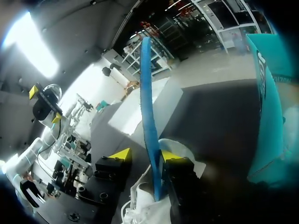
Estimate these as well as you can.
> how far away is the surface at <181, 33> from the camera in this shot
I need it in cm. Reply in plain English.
Measured from the camera, the surface at <181, 33> is 311.9cm away.
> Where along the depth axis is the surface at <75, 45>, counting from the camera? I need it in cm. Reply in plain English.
The surface at <75, 45> has a depth from the camera of 238.0cm.
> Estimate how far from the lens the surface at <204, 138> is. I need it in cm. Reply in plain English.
Looking through the camera, the surface at <204, 138> is about 21.6cm away.
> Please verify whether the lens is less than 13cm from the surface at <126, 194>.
No.
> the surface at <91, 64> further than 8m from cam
No.
